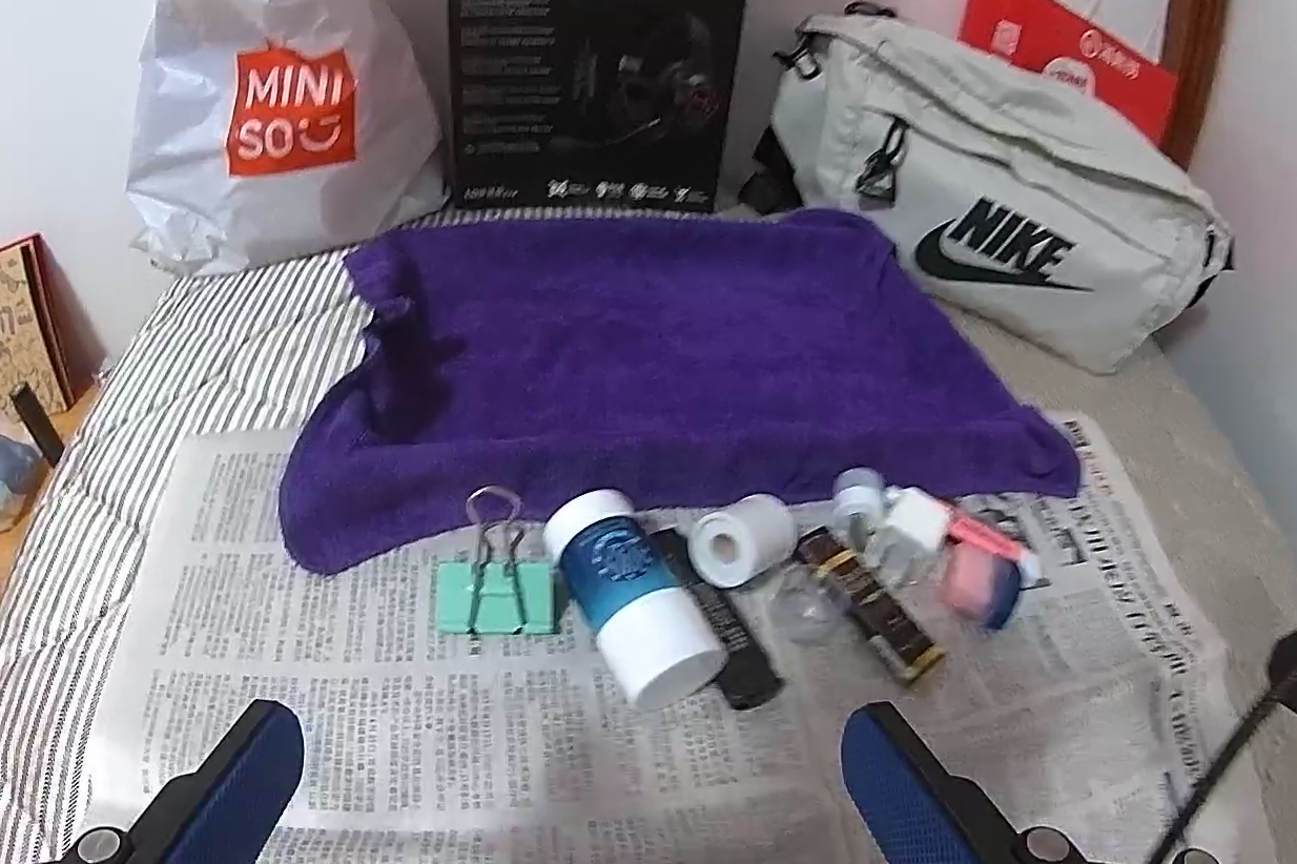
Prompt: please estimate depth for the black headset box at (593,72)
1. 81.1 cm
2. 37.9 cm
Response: 2.

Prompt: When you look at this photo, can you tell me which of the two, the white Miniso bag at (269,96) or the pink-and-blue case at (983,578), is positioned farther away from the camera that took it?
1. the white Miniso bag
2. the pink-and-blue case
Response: 1.

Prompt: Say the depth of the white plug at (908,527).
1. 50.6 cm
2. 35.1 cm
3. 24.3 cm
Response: 3.

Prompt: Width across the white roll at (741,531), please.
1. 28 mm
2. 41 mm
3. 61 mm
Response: 1.

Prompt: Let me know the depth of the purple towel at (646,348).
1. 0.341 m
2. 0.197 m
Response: 1.

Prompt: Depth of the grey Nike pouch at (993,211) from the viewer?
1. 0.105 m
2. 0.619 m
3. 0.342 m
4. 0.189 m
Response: 3.

